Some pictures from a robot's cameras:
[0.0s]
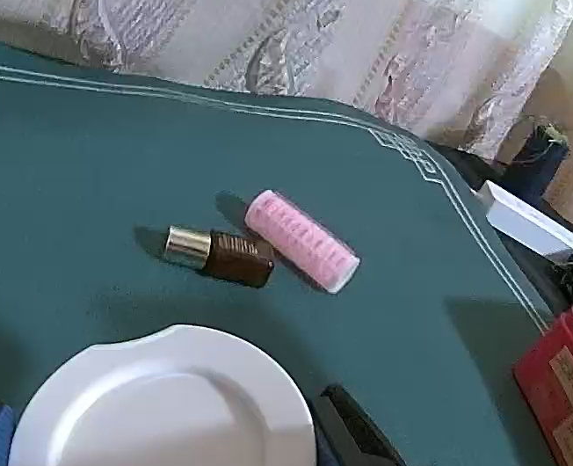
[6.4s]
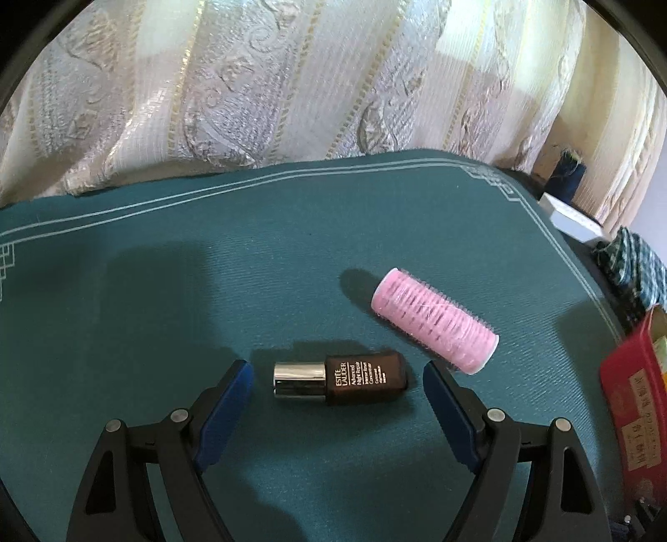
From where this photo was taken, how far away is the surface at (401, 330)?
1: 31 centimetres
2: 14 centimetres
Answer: 2
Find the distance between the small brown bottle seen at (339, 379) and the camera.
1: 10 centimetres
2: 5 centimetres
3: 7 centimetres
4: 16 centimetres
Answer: 1
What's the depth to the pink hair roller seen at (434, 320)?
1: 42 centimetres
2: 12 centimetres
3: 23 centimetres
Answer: 2
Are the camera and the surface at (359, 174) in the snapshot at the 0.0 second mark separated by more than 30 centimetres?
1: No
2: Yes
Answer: 2
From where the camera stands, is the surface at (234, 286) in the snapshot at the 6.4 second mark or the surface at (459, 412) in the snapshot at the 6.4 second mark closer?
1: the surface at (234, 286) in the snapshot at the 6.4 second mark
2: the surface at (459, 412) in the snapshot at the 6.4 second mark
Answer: 2
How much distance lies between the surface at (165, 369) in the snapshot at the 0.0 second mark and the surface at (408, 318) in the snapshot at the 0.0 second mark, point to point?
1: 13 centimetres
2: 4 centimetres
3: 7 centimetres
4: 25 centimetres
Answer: 4
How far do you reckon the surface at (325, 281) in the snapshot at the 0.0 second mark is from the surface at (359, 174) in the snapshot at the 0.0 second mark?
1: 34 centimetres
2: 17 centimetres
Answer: 2
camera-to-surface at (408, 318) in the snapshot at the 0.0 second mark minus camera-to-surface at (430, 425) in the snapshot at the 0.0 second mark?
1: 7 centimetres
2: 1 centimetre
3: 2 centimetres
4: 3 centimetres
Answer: 1
